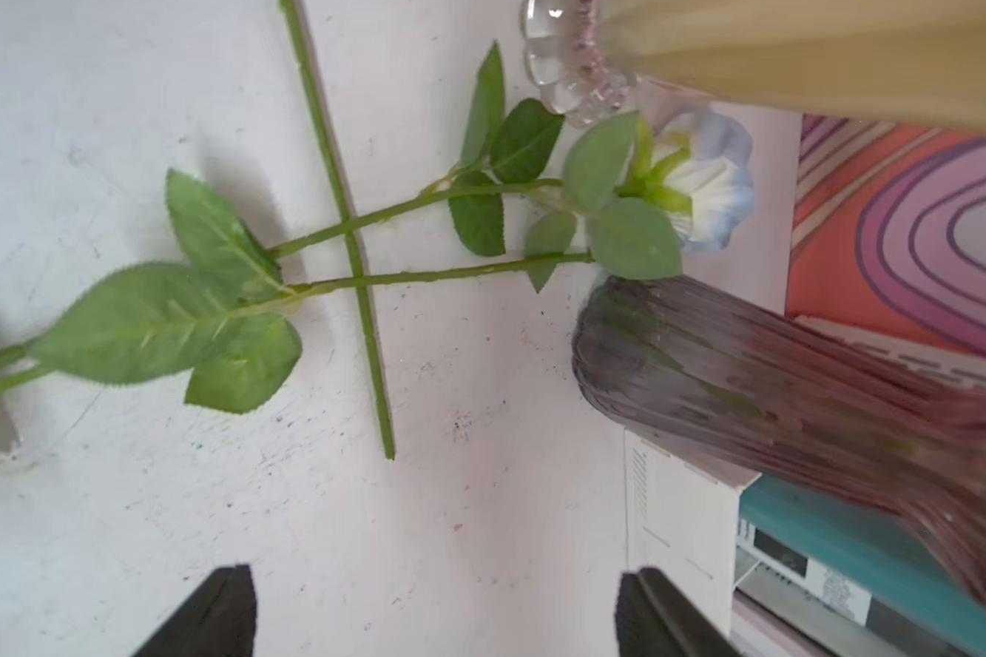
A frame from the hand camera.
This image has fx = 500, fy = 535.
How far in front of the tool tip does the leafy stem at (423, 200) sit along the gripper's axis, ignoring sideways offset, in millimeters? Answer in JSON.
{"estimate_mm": 186}
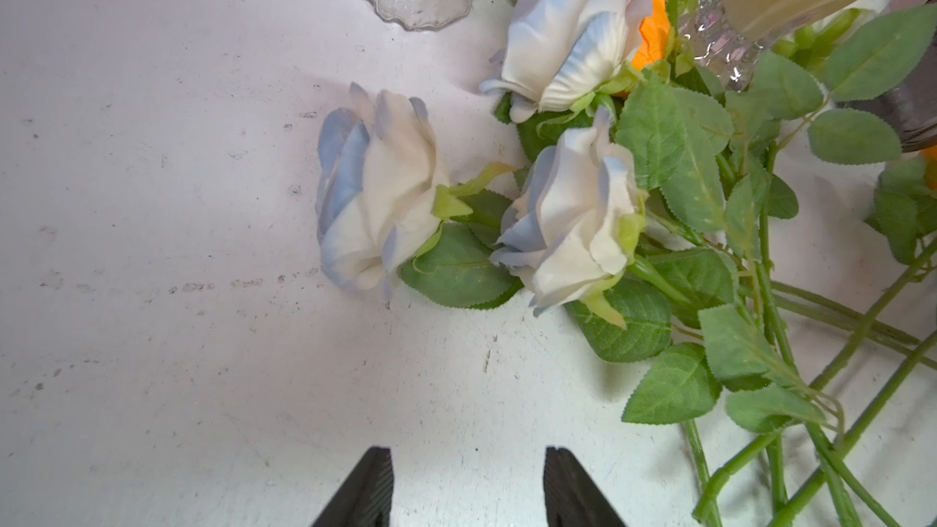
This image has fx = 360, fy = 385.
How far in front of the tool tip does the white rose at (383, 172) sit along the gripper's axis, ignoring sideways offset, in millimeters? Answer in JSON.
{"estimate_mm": 58}
